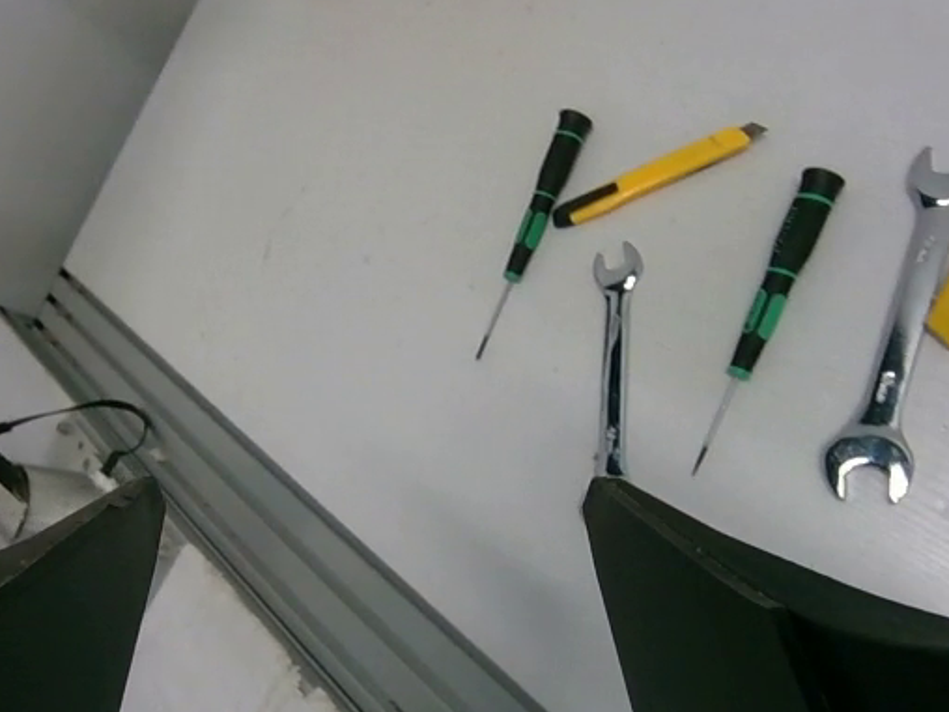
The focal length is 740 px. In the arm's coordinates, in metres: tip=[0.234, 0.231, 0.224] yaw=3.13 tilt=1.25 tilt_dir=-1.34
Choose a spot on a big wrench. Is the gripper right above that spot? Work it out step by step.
Big wrench: at (871, 440)
Going straight down, the gripper lands at: (681, 565)
Error right in the image ≈ 0.083 m
Error up in the image ≈ 0.045 m
Image right, in the arm's axes = (cos(yaw), sin(yaw)) = (cos(3.13), sin(3.13)) = (-1.000, 0.012)
Image up, in the arm's axes = (-sin(yaw), cos(yaw)) = (-0.012, -1.000)
Move = error right · image right + error up · image up = 0.083 · (-1.000, 0.012) + 0.045 · (-0.012, -1.000) = (-0.084, -0.044) m
Target = tip + move = (0.234, 0.231) + (-0.084, -0.044) = (0.150, 0.187) m
Length of the move = √((-0.084)² + (-0.044)²) = 0.095 m
Lined up (within 0.02 m)? 0.095 ≥ 0.02, so no
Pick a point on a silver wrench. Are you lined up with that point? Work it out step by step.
Silver wrench: at (619, 281)
Going straight down, the gripper lands at: (681, 565)
Error right in the image ≈ -0.010 m
Error up in the image ≈ 0.144 m
Image right, in the arm's axes = (cos(yaw), sin(yaw)) = (cos(3.13), sin(3.13)) = (-1.000, 0.012)
Image up, in the arm's axes = (-sin(yaw), cos(yaw)) = (-0.012, -1.000)
Move = error right · image right + error up · image up = -0.010 · (-1.000, 0.012) + 0.144 · (-0.012, -1.000) = (0.008, -0.144) m
Target = tip + move = (0.234, 0.231) + (0.008, -0.144) = (0.242, 0.087) m
Length of the move = √(0.008² + (-0.144)²) = 0.144 m
Lined up (within 0.02 m)? 0.144 ≥ 0.02, so no
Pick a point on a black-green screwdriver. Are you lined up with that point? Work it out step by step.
Black-green screwdriver: at (572, 129)
Going straight down, the gripper lands at: (681, 565)
Error right in the image ≈ -0.021 m
Error up in the image ≈ 0.236 m
Image right, in the arm's axes = (cos(yaw), sin(yaw)) = (cos(3.13), sin(3.13)) = (-1.000, 0.012)
Image up, in the arm's axes = (-sin(yaw), cos(yaw)) = (-0.012, -1.000)
Move = error right · image right + error up · image up = -0.021 · (-1.000, 0.012) + 0.236 · (-0.012, -1.000) = (0.018, -0.236) m
Target = tip + move = (0.234, 0.231) + (0.018, -0.236) = (0.252, -0.005) m
Length of the move = √(0.018² + (-0.236)²) = 0.237 m
Lined up (within 0.02 m)? 0.237 ≥ 0.02, so no
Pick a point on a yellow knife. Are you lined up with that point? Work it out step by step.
Yellow knife: at (722, 144)
Going straight down, the gripper lands at: (681, 565)
Error right in the image ≈ 0.051 m
Error up in the image ≈ 0.199 m
Image right, in the arm's axes = (cos(yaw), sin(yaw)) = (cos(3.13), sin(3.13)) = (-1.000, 0.012)
Image up, in the arm's axes = (-sin(yaw), cos(yaw)) = (-0.012, -1.000)
Move = error right · image right + error up · image up = 0.051 · (-1.000, 0.012) + 0.199 · (-0.012, -1.000) = (-0.053, -0.198) m
Target = tip + move = (0.234, 0.231) + (-0.053, -0.198) = (0.181, 0.033) m
Length of the move = √((-0.053)² + (-0.198)²) = 0.205 m
Lined up (within 0.02 m)? 0.205 ≥ 0.02, so no
